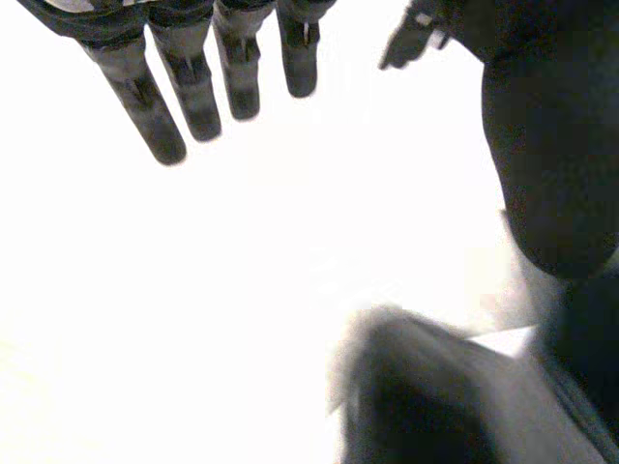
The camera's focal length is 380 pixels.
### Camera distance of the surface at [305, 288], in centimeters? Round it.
Its depth is about 79 centimeters.

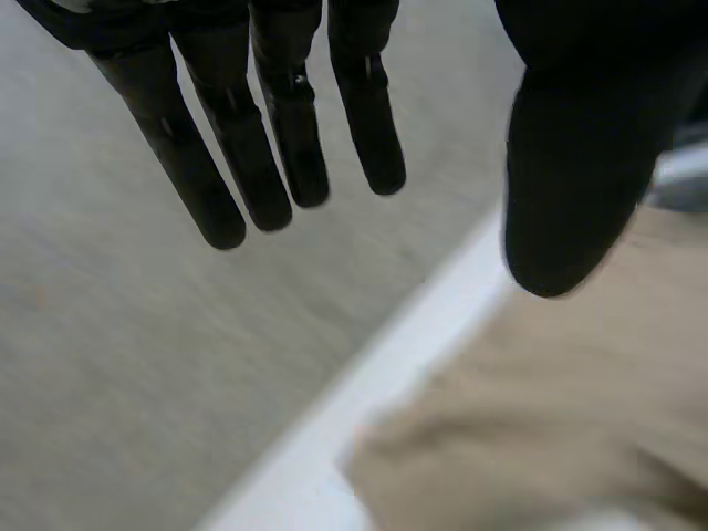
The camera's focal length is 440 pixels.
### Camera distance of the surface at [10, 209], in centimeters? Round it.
Its depth is about 56 centimeters.

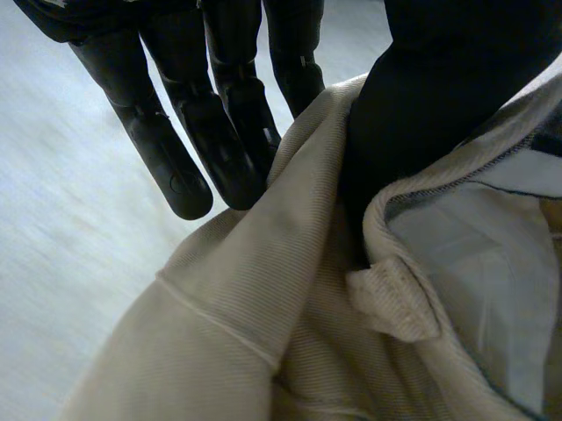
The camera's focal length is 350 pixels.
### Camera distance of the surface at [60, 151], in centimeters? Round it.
Its depth is about 68 centimeters.

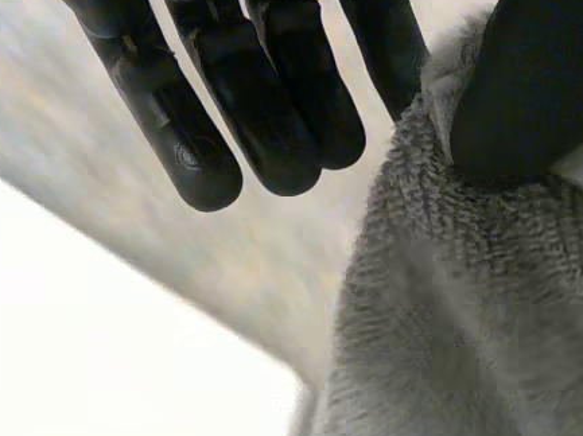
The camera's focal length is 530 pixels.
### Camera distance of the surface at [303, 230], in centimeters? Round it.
Its depth is about 52 centimeters.

